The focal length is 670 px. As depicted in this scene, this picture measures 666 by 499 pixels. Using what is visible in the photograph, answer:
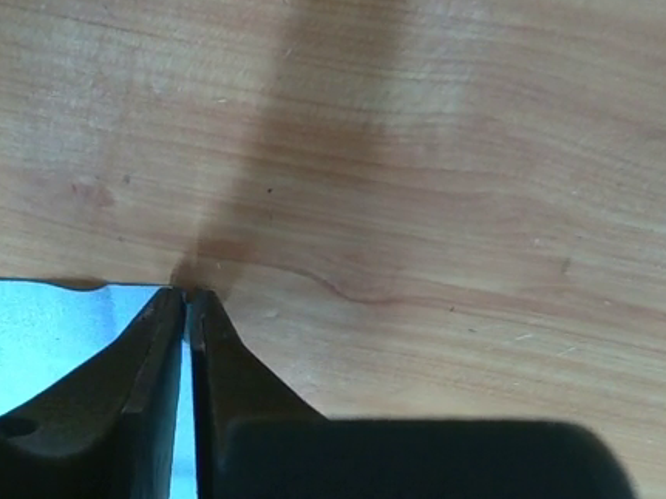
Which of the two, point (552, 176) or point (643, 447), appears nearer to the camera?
point (552, 176)

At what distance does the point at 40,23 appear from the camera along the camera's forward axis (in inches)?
4.46

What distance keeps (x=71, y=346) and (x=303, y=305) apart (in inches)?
2.28

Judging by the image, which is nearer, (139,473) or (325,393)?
(139,473)

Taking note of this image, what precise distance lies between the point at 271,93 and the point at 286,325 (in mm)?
55

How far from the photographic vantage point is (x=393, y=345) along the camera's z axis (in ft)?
0.51

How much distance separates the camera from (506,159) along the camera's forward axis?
13.0 cm

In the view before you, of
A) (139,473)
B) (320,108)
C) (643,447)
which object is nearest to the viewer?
(139,473)

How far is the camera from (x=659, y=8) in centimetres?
11.6

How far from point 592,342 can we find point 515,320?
17mm

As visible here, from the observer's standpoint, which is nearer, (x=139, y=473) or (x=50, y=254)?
(x=139, y=473)

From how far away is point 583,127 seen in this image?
0.13 metres

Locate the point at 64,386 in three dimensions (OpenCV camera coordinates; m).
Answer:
(-0.036, 0.019, 0.085)

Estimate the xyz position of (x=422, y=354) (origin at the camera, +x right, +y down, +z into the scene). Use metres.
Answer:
(0.019, 0.023, 0.156)

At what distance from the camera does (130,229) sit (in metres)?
0.14

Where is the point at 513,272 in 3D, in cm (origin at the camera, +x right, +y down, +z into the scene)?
(3.6, 0.5, 14.4)

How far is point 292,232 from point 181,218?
0.077 ft

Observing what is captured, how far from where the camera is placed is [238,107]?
0.404 feet

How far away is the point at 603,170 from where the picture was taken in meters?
0.13

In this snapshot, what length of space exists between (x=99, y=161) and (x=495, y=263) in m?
0.08

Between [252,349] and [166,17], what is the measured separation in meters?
0.08

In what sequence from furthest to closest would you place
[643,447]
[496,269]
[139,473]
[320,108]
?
[643,447], [496,269], [320,108], [139,473]

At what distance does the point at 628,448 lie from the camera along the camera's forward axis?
17.2cm
